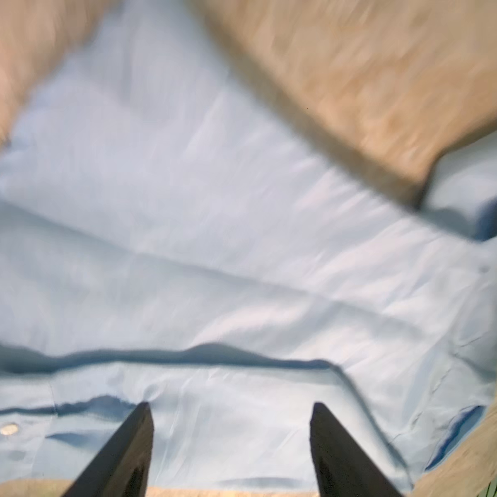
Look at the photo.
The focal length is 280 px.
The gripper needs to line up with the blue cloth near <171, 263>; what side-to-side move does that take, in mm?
44 millimetres left.

